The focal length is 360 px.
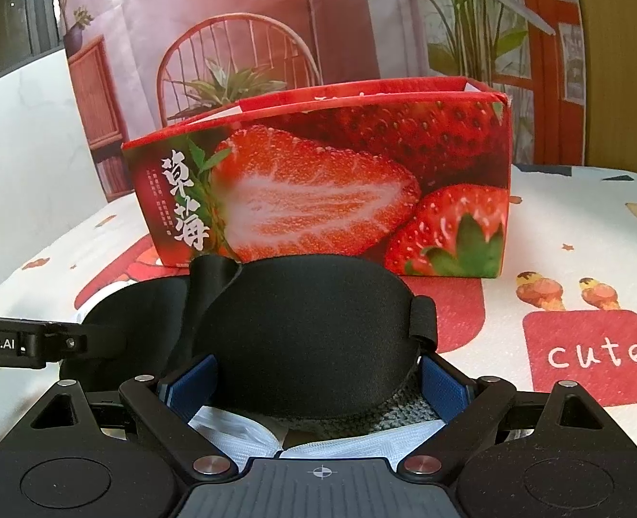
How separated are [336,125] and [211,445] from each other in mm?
208

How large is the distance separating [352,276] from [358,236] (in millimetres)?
128

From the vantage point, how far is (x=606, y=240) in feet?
0.87

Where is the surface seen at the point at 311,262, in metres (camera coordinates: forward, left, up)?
(0.143, 0.003, -0.002)

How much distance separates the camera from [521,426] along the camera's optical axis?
78 millimetres

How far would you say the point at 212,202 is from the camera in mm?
286

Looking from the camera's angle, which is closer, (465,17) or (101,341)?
(101,341)

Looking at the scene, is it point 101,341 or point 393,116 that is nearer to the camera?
point 101,341

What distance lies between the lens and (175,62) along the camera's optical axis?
2.354 feet

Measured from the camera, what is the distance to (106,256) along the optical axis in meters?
0.41

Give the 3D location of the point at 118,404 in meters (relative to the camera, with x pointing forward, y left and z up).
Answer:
(0.077, 0.052, -0.037)

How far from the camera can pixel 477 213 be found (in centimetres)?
22.7

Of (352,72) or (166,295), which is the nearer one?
(166,295)

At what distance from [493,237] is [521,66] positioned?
50.6 cm

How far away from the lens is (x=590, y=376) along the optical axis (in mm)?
152

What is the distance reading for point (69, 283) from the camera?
0.37 metres

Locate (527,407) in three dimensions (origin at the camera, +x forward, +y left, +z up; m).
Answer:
(0.077, -0.055, -0.038)

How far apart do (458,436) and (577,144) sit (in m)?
0.72

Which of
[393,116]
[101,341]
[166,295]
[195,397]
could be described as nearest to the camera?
[195,397]

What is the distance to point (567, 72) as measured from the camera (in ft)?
1.57

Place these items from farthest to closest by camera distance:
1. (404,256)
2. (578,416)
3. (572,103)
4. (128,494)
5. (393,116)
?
(572,103)
(404,256)
(393,116)
(578,416)
(128,494)

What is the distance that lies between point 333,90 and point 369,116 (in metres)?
0.25

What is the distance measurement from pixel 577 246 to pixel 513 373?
176mm
